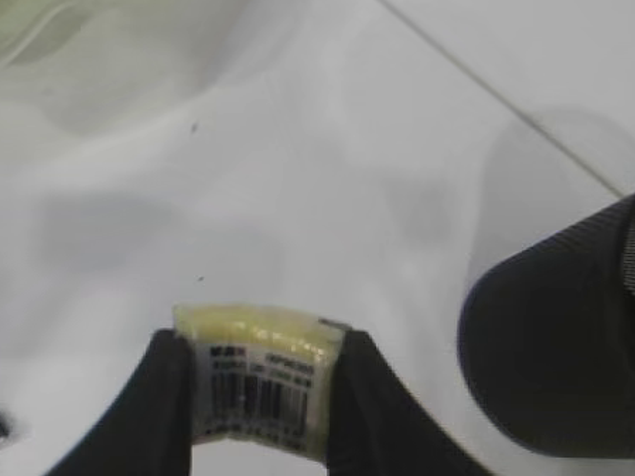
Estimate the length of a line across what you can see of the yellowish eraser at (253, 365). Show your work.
Physical size: about 2.3 cm
Endpoints: (242, 440), (262, 307)
Size in pixels = sqrt((262 - 242)^2 + (440 - 307)^2) = 134 px
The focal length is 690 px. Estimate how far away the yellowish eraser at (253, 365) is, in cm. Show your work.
Distance from the camera = focal length * physical size / size in pixels = 690 * 2.3 / 134 = 11.8 cm
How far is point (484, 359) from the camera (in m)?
0.254
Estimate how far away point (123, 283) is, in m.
0.263
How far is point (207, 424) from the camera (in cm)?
11.5
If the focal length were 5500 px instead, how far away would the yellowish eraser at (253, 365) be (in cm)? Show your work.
Distance from the camera = focal length * physical size / size in pixels = 5500 * 2.3 / 134 = 94.4 cm
